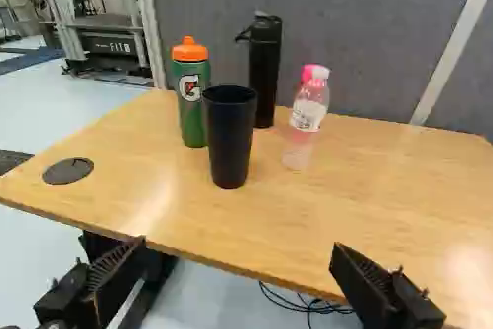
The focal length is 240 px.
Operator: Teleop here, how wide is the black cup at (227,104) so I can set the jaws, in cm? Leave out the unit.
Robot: 7.2
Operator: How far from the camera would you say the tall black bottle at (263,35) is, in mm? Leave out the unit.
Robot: 511
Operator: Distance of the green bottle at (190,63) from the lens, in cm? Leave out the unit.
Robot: 44.5
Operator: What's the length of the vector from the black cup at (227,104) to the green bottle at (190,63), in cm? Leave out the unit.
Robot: 17.5
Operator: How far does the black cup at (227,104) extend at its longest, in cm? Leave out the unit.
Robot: 18.1
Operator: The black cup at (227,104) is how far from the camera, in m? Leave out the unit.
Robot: 0.339
